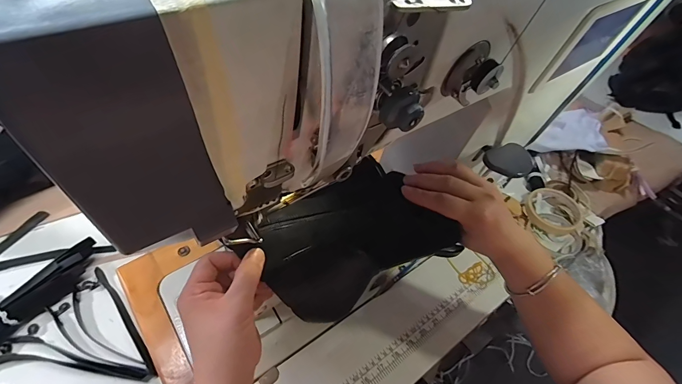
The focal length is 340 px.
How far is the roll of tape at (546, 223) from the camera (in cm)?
58.6
